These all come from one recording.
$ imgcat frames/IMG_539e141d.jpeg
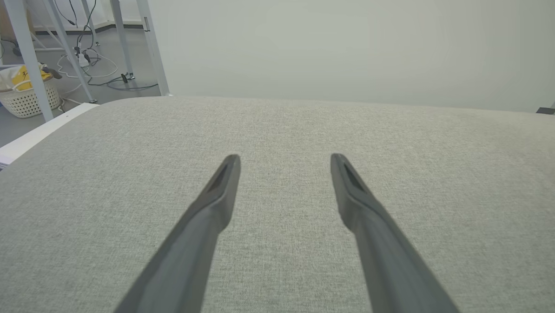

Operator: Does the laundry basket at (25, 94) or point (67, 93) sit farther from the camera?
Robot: Point (67, 93)
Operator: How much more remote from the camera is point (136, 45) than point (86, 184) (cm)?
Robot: 181.5cm
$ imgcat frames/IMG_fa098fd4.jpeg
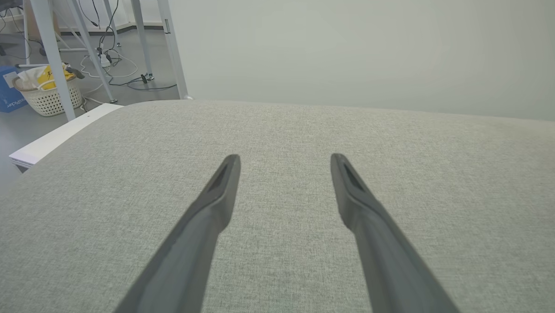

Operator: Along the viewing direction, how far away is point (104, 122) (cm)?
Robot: 36.2cm
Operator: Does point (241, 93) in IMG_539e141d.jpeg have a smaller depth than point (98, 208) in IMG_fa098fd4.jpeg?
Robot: Nope
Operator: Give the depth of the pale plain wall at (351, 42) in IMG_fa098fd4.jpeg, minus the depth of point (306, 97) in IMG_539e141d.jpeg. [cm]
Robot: -12.7cm
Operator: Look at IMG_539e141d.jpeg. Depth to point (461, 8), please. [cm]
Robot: 49.8cm
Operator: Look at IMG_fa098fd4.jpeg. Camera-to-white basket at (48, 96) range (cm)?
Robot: 103.7cm
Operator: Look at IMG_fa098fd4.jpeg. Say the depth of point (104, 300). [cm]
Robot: 15.9cm
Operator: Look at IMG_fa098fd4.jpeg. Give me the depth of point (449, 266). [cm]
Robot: 17.8cm
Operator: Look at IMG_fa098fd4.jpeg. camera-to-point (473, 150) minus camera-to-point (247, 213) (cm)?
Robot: 8.2cm
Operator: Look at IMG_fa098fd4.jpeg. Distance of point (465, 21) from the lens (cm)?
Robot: 48.0cm
